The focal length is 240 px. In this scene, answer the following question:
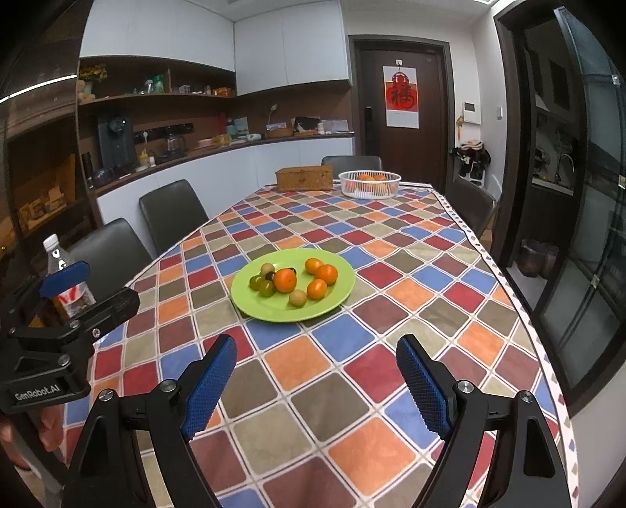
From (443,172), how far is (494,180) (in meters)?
0.64

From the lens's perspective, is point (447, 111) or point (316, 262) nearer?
point (316, 262)

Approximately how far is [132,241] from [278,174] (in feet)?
2.34

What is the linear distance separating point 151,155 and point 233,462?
1.85 meters

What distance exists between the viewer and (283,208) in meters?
0.84

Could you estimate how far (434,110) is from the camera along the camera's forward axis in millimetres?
1804

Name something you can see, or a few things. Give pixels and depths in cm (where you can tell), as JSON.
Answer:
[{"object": "wicker box", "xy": [304, 178], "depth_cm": 102.2}, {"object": "water bottle", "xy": [76, 298]}, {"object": "green plate", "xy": [337, 297], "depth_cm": 37.5}, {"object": "white basket", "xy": [369, 184], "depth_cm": 82.8}]

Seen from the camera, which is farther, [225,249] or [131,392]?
[225,249]

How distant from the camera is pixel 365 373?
0.891ft

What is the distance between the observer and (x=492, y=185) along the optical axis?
1565mm

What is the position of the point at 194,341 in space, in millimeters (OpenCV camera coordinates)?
(-190, 112, 329)

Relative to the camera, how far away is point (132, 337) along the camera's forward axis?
330mm

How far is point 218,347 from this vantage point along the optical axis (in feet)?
0.33

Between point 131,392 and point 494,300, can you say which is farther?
point 494,300

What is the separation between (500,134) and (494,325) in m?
1.94

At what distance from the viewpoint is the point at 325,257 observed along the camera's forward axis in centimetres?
48.4

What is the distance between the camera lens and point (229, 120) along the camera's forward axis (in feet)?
6.82

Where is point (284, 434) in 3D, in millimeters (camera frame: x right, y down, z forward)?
(-34, 174, 209)
